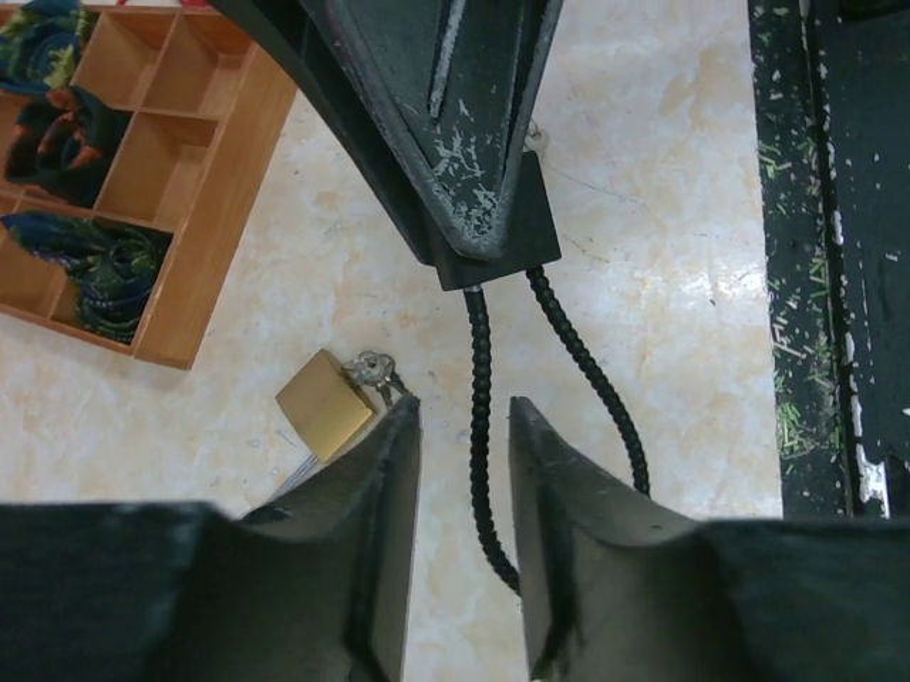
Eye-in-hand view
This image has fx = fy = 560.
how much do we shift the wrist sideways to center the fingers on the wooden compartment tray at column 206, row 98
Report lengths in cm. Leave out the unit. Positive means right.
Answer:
-21.2
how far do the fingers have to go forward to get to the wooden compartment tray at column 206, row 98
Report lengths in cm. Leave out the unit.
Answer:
35.6
